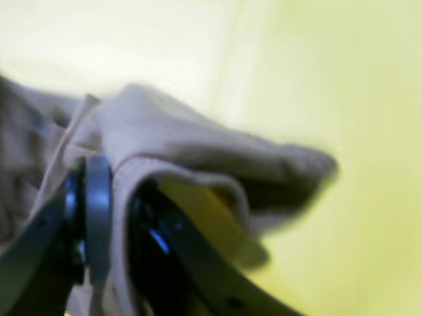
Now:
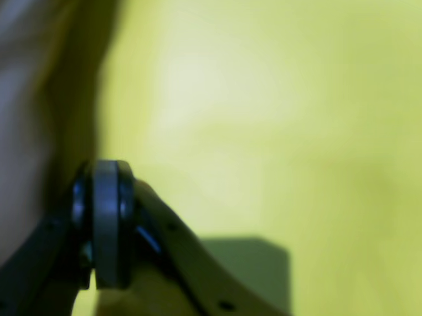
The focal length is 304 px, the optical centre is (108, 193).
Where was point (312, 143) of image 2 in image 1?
[104, 80]
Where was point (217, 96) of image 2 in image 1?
[57, 70]
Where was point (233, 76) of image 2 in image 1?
[62, 61]
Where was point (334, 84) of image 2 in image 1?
[107, 55]
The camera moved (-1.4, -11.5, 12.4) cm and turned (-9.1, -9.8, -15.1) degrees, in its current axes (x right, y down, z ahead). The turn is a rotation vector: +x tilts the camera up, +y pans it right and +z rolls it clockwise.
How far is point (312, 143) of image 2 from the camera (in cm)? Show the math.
Match in image 1: (104, 80)
Lens distortion: small
Without the rotation = (104, 80) rotated by (9.1, 9.8, 15.1) degrees = (197, 29)
Parallax in x = 197 − 312 = -115 px
Pixels from centre = 197 − 108 = 89 px
Depth = (focal length × move right − pixels from centre × move ahead) / parallax = (304 × (-1.4) − 89 × 12.4) / (-115) = (-425.6 − 1103.6) / (-115) = -1529.2 / (-115) = 13.3 cm
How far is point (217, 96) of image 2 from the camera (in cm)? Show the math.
Match in image 1: (57, 70)
Lens distortion: small
Without the rotation = (57, 70) rotated by (9.1, 9.8, 15.1) degrees = (150, 8)
Parallax in y = 8 − 96 = -88 px
Pixels from centre = 8 − 193 = -185 px
Depth = (focal length × move down − pixels from centre × move ahead) / parallax = (304 × (-11.5) − (-185) × 12.4) / (-88) = (-3496 − (-2294)) / (-88) = -1202 / (-88) = 13.7 cm
